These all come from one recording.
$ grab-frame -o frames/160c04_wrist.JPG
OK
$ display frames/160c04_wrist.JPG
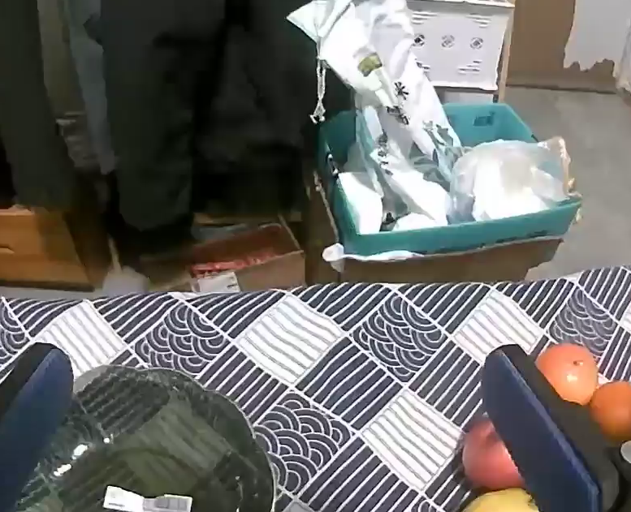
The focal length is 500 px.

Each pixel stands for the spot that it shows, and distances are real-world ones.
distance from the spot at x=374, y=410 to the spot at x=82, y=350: 280 mm.
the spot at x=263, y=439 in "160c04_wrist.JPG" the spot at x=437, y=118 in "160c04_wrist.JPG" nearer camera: The spot at x=263, y=439 in "160c04_wrist.JPG".
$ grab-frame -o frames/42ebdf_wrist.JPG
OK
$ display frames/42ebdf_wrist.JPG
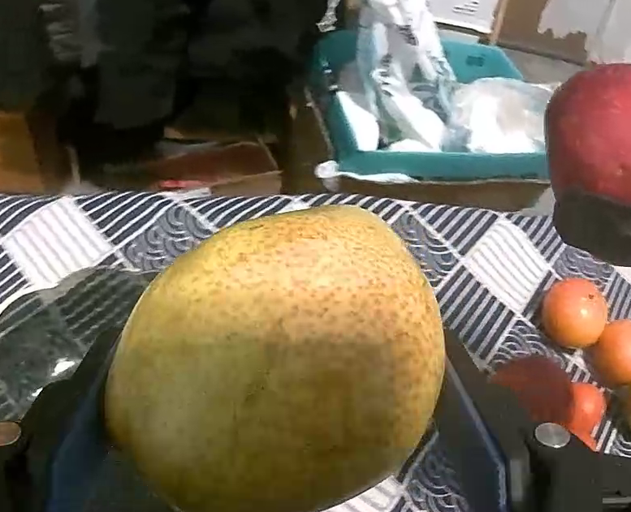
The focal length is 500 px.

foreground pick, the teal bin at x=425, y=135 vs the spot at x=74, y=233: The spot at x=74, y=233.
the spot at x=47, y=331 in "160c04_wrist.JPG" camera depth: 445 mm.
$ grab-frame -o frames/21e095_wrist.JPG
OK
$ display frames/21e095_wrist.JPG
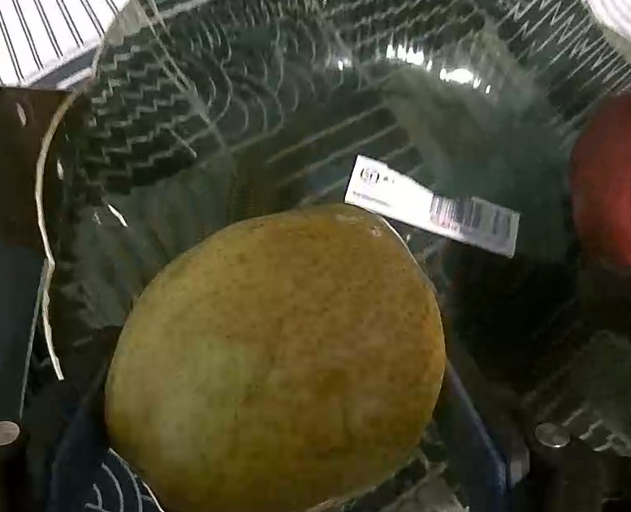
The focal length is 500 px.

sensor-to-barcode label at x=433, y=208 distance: 195 mm.
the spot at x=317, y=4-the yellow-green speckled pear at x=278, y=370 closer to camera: The yellow-green speckled pear at x=278, y=370.
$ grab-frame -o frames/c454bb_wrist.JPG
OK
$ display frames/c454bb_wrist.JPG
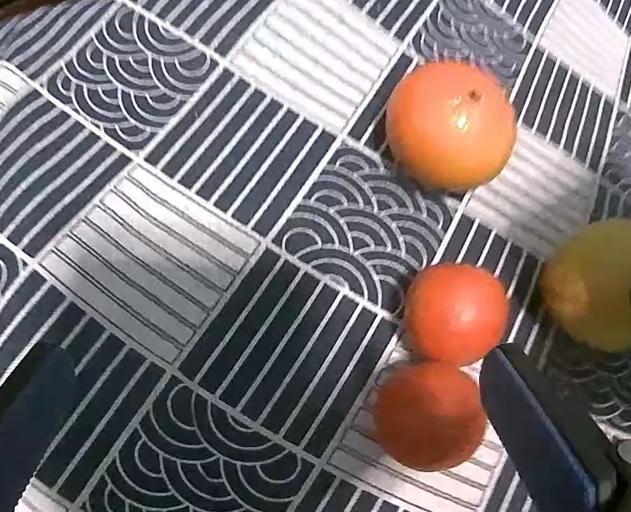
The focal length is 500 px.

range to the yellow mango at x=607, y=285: 196 mm.
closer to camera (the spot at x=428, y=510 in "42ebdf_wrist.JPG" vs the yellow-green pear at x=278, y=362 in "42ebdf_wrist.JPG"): The yellow-green pear at x=278, y=362 in "42ebdf_wrist.JPG".
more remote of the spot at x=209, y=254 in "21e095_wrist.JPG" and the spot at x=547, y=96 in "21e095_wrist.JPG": The spot at x=547, y=96 in "21e095_wrist.JPG".
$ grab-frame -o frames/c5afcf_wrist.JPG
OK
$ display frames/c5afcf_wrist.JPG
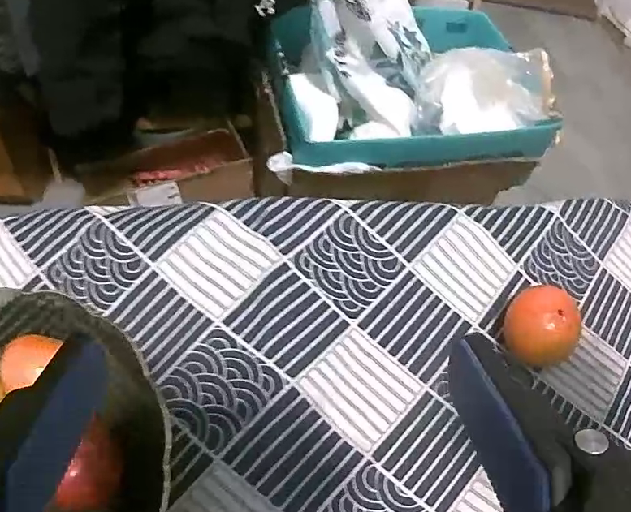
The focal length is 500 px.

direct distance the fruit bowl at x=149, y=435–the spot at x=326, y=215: 227 mm.
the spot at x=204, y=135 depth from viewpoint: 795 mm.
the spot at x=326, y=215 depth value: 418 mm.
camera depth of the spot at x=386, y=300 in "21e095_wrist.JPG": 90 mm.
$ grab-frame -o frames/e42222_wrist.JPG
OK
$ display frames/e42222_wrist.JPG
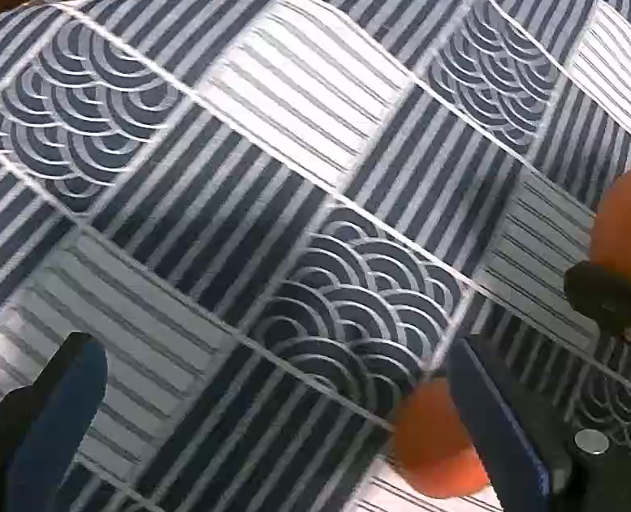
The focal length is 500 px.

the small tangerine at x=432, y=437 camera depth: 159 mm.
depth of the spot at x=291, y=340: 192 mm.
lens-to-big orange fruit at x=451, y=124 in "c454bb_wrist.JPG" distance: 214 mm.
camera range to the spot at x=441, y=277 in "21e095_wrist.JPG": 189 mm.
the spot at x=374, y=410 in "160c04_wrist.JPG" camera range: 408 mm.
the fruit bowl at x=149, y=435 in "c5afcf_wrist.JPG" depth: 286 mm.
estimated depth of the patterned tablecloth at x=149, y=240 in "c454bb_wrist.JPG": 214 mm.
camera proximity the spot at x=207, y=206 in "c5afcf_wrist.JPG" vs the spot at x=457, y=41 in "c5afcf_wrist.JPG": The spot at x=207, y=206 in "c5afcf_wrist.JPG".
